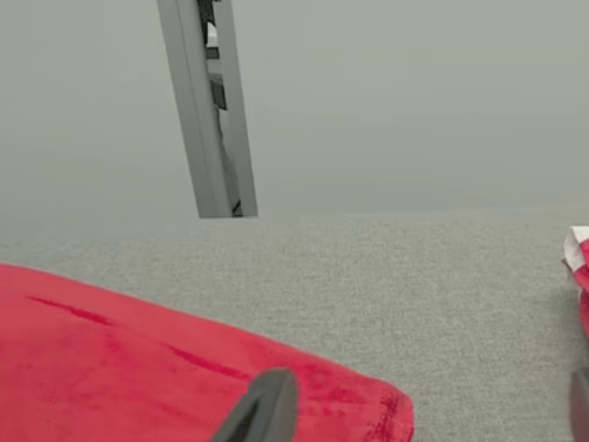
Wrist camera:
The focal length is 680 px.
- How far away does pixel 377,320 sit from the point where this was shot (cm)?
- Depth: 33.9 cm.
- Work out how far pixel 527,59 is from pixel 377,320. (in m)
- Roughly 0.489 m.
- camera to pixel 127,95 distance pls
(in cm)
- It's 76.4 cm away.
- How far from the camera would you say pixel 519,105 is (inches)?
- About 29.2 in from the camera.
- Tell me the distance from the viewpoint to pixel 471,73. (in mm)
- It's roughly 735 mm from the lens.
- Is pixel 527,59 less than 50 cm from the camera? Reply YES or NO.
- NO
